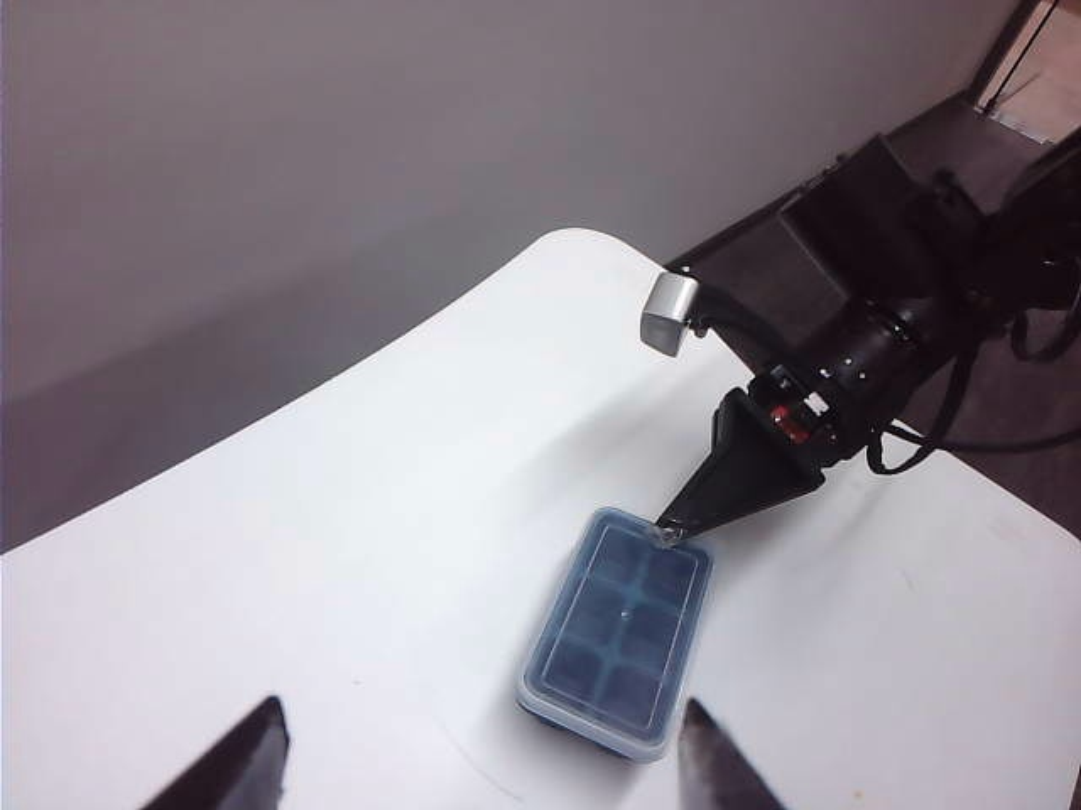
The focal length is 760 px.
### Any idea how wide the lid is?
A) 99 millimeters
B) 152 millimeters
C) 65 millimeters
C) 65 millimeters

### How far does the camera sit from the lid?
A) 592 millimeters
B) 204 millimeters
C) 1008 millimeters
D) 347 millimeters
D) 347 millimeters

